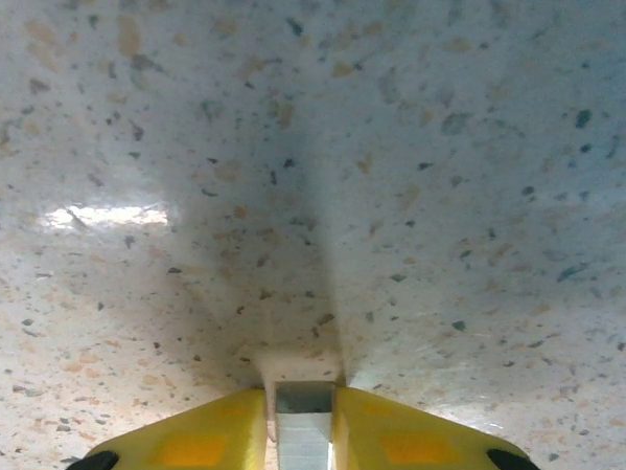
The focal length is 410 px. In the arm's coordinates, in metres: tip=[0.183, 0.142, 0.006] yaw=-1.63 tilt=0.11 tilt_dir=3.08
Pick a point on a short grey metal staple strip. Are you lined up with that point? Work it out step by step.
Short grey metal staple strip: at (304, 433)
Spot straight below the gripper: (299, 407)
Gap right in the image ≈ 0.001 m
Gap up in the image ≈ -0.001 m
Image right, in the arm's axes = (cos(yaw), sin(yaw)) = (cos(-1.63), sin(-1.63)) = (-0.059, -0.998)
Image up, in the arm's axes = (-sin(yaw), cos(yaw)) = (0.998, -0.059)
Move = gap right × image right + gap up × image up = 0.001 × (-0.059, -0.998) + (-0.001) × (0.998, -0.059) = (-0.001, -0.001) m
Target = tip + move = (0.183, 0.142) + (-0.001, -0.001) = (0.182, 0.141) m
Distance to move = √((-0.001)² + (-0.001)²) = 0.001 m
Lined up (within 0.02 m)? 0.001 < 0.02, so yes
